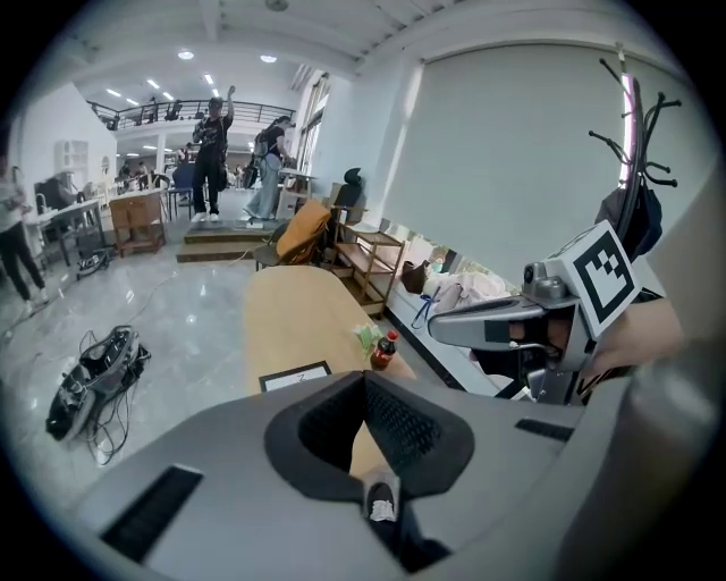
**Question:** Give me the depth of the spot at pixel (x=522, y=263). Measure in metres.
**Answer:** 0.813 metres

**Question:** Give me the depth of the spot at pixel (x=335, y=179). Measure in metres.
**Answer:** 2.229 metres

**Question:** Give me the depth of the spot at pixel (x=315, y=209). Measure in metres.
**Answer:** 1.187 metres

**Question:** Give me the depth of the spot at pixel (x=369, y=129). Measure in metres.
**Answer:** 1.515 metres

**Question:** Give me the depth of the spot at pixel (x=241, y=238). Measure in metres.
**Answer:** 1.952 metres

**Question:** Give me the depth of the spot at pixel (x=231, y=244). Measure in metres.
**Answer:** 1.849 metres

